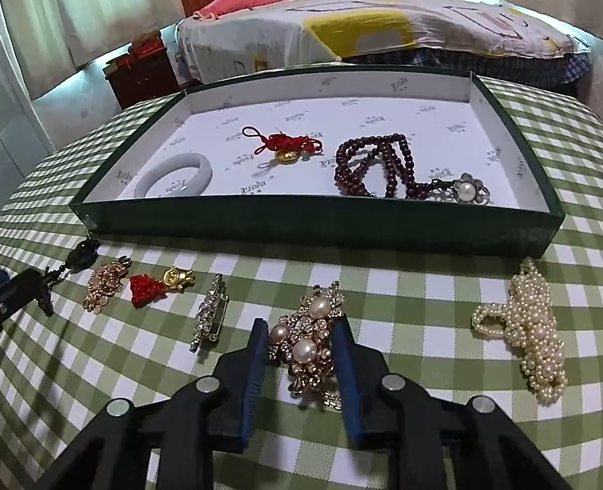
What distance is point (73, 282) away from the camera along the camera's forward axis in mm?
184

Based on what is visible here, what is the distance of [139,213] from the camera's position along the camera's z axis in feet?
0.58

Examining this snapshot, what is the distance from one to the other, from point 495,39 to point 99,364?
3.180 ft

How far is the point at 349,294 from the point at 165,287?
0.341ft

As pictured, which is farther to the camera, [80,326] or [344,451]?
[80,326]

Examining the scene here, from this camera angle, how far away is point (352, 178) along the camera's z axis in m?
0.18

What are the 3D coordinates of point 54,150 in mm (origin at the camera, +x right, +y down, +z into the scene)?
(-2100, -831, 1838)

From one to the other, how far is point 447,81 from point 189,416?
13.02 inches

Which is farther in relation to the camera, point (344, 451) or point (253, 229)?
point (253, 229)

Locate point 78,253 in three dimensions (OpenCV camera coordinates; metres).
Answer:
(-0.174, 0.005, 0.189)

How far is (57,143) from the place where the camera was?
1847 millimetres

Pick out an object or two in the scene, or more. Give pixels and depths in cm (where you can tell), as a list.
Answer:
- pearl flower [467, 191]: 15.7 cm
- white bangle [175, 177]
- red knot charm [286, 143]: 21.7 cm
- gold brooch [104, 283]: 16.8 cm
- pearl brooch [309, 343]: 11.3 cm
- rhinestone pin [209, 311]: 13.6 cm

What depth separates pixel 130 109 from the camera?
55.0 cm

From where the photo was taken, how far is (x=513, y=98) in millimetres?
248

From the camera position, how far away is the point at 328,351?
0.368 feet

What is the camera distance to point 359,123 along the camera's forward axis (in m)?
0.25

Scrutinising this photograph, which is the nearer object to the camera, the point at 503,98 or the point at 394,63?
the point at 503,98

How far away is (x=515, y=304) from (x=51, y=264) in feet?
1.12
